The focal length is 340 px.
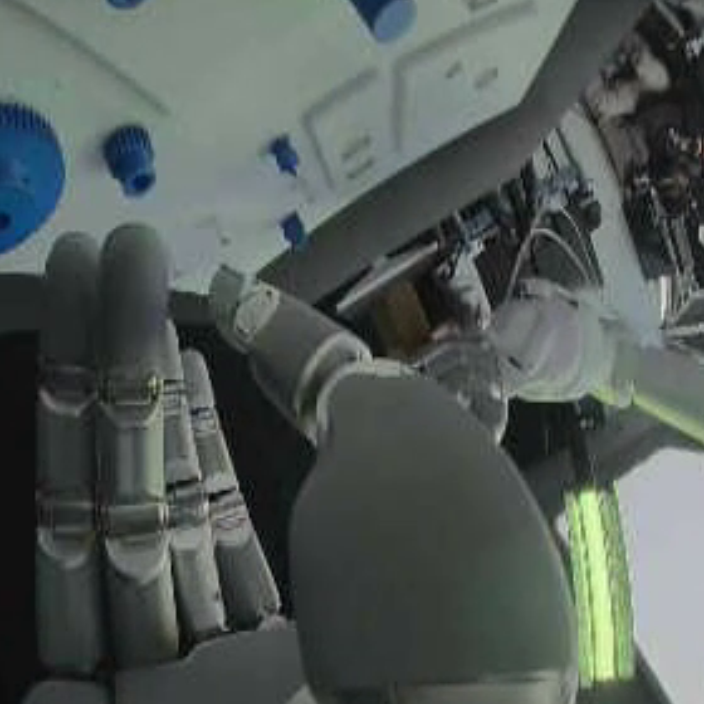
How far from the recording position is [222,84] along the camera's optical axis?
134 mm

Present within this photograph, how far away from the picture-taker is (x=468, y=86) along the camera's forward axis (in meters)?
0.25

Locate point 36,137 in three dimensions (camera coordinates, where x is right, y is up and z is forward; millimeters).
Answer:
(-102, 67, 77)

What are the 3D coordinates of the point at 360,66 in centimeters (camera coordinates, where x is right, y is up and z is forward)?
(1.0, 13.4, 18.0)

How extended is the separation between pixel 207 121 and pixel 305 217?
181 mm

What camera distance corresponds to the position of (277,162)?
0.20 m

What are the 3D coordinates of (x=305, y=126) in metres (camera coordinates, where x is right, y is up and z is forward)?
(-0.025, 0.116, 0.202)

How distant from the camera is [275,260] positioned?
0.39m

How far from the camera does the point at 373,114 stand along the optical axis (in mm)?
220

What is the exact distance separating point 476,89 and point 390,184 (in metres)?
0.14

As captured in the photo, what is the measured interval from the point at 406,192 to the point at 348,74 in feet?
0.86

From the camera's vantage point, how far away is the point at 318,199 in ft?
1.02

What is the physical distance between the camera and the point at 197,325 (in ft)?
1.38

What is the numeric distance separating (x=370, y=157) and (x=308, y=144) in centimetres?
7.1

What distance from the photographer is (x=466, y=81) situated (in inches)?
9.27

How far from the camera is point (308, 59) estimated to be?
0.15 m

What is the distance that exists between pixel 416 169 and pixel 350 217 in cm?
9.0

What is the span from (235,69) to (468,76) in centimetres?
18.4
